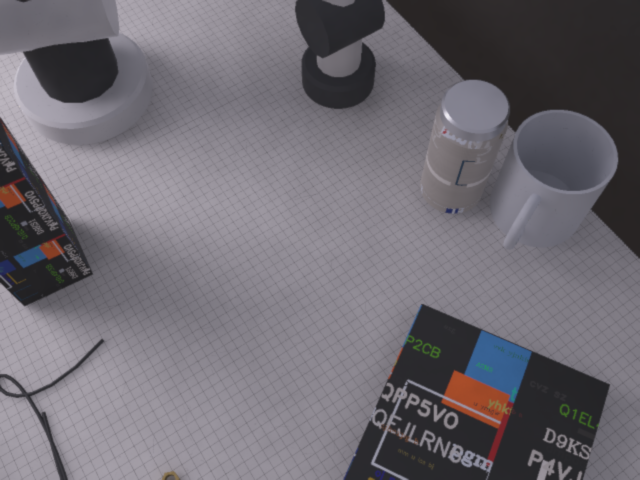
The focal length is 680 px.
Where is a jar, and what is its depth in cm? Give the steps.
Position in the image: (464, 145)
Opposite edges: (431, 136), (495, 157)
Size in pixels = √((495 - 431)² + (157 - 136)²) = 67 px
Real size ≈ 5.7 cm
Depth = focal length × real size / size in pixels = 680 × 5.7 / 67 = 57.9 cm
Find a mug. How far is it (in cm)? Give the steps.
Position in the image: (557, 164)
Opposite edges: (503, 244), (588, 118)
Size in pixels = √((588 - 503)² + (244 - 118)²) = 152 px
Real size ≈ 13.5 cm
Depth = focal length × real size / size in pixels = 680 × 13.5 / 152 = 60.4 cm
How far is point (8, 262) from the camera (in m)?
0.558
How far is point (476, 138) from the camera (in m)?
0.555
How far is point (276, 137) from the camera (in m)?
0.709
